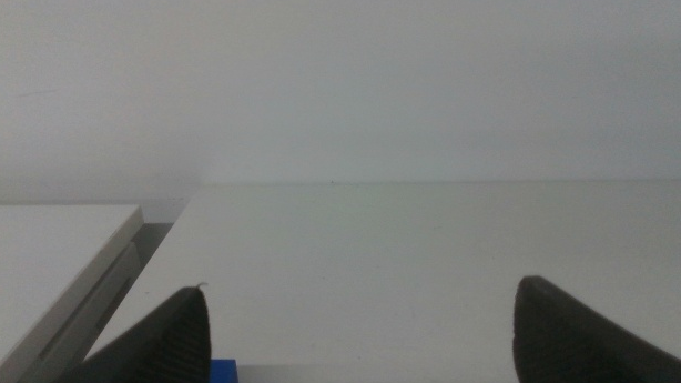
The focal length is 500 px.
[request] In three-dimensional space, how far apart are the point at (660,284) and the point at (236,309)? Roughly is fine.
[reply] Approx. 37 centimetres
[request] which is deeper the point at (660,284) or the point at (298,111)
[reply] The point at (298,111)
[request] How far away from the viewer does the point at (236,309) sit? Roughly is fine.
[reply] Approx. 43 centimetres
